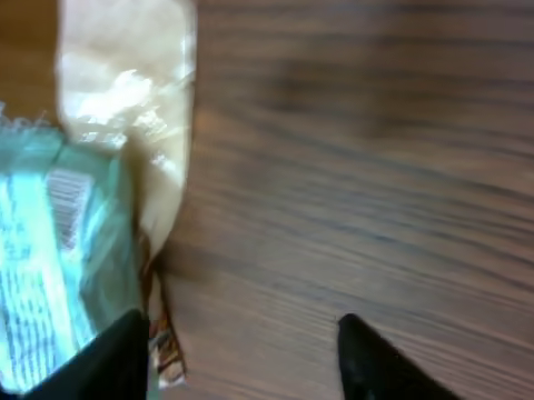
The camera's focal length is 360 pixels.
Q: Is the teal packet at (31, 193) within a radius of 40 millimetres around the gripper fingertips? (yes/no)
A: no
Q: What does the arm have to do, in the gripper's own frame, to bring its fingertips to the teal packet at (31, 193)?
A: 72 millimetres left, 24 millimetres up, 34 millimetres forward
